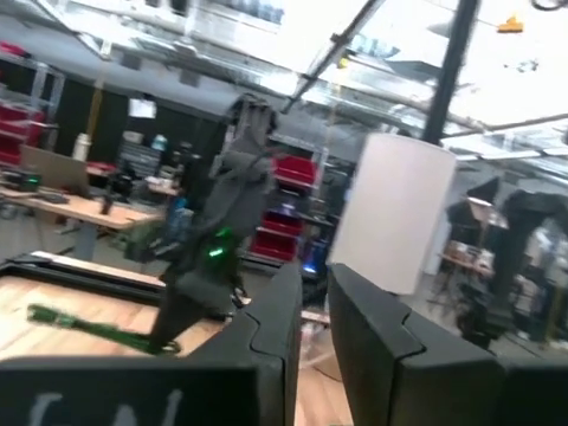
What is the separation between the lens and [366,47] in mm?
4057

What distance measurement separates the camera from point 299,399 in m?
0.535

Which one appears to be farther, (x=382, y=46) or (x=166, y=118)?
(x=166, y=118)

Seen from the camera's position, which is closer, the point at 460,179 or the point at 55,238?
the point at 55,238

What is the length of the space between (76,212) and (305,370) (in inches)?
58.44

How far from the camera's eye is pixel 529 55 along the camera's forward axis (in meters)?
3.618

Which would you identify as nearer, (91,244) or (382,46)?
(91,244)

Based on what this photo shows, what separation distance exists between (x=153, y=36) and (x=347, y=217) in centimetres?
457.7

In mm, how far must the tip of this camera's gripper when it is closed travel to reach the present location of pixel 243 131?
475

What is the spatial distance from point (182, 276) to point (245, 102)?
344mm

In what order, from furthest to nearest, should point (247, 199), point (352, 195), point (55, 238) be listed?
1. point (55, 238)
2. point (352, 195)
3. point (247, 199)

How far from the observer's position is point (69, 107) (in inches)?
172.88

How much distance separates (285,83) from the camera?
4782 mm

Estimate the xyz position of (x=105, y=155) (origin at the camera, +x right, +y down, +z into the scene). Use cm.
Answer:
(-211.4, -68.1, 452.9)

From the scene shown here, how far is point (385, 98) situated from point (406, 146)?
4514mm

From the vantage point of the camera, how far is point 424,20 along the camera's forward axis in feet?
11.626

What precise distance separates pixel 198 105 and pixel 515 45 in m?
3.474

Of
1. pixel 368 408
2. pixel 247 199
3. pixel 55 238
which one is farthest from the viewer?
pixel 55 238

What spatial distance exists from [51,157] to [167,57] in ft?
10.205

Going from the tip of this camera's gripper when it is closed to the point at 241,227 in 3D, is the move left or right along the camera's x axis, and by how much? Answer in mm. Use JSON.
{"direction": "left", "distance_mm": 54}

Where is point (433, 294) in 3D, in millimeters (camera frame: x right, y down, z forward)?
(1860, 1008, 4751)

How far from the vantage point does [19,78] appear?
413.9cm

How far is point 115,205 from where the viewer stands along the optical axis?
7.031 ft

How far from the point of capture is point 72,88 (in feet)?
14.469

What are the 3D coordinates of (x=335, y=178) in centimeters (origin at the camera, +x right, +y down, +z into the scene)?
(63.2, -42.9, 473.7)

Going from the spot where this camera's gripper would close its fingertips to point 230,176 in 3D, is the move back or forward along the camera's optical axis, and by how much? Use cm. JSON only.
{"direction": "forward", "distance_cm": 30.3}

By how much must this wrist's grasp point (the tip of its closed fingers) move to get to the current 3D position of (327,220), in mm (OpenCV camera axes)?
(472, 66, 4194)
